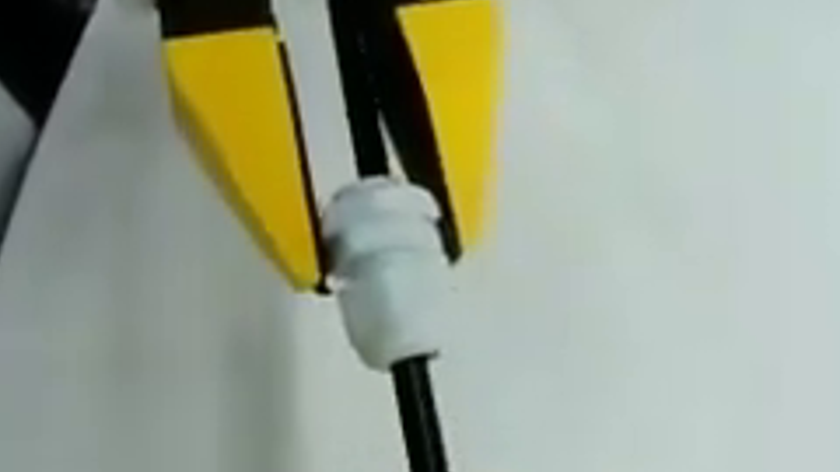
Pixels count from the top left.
The true width of the gland is 2 cm.
Along its longest axis, the gland measures 3 cm.
Along the camera's viewing axis, the gland is 12 cm out.
